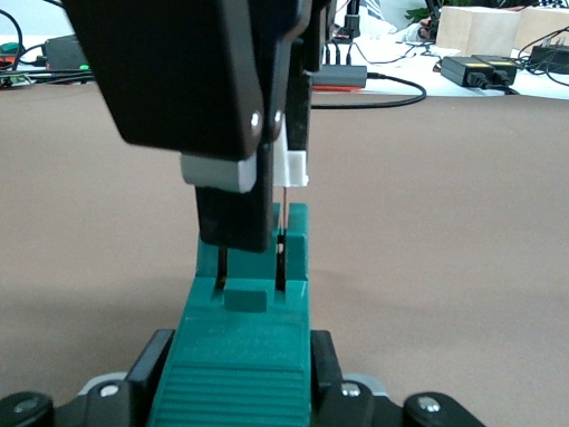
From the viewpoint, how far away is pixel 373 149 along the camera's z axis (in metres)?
0.382

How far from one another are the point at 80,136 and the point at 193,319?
325 mm

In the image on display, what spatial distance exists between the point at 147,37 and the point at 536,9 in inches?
41.58

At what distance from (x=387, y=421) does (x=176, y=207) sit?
0.203m

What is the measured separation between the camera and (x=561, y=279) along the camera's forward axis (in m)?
0.218

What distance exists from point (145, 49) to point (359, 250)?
17.9 cm

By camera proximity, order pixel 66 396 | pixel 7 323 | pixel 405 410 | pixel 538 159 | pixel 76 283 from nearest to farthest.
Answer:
pixel 405 410 < pixel 66 396 < pixel 7 323 < pixel 76 283 < pixel 538 159

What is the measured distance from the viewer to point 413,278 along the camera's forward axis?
0.715 feet

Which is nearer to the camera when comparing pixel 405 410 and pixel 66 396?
pixel 405 410

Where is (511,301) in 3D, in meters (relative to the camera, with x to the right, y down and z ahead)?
(0.106, 0.041, 0.203)

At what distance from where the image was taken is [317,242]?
245mm

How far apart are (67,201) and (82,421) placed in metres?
0.212

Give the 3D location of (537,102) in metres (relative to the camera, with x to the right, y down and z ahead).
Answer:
(0.316, -0.139, 0.541)

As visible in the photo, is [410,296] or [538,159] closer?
[410,296]

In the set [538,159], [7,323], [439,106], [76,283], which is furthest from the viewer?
[439,106]

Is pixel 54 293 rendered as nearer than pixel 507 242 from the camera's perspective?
Yes

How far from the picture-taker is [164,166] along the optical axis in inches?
13.45

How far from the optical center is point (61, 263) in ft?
0.734

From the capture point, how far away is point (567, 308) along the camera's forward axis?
0.655 ft

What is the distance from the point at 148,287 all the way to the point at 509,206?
0.233 m

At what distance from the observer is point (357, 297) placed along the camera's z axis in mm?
204

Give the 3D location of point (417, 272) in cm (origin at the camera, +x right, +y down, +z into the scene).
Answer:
(6.8, 3.0, 22.2)

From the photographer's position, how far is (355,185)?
314mm
